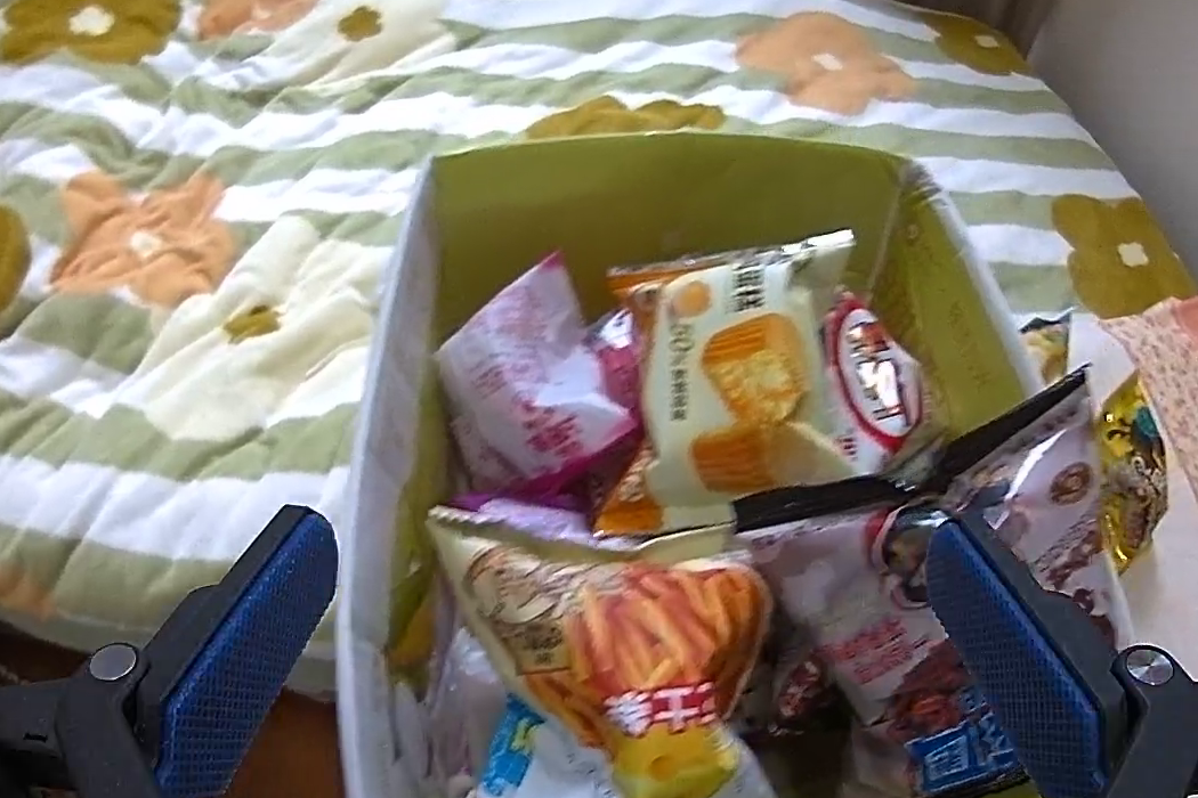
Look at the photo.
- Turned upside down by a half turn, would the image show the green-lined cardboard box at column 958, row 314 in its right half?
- no
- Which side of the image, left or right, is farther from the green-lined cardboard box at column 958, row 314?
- left
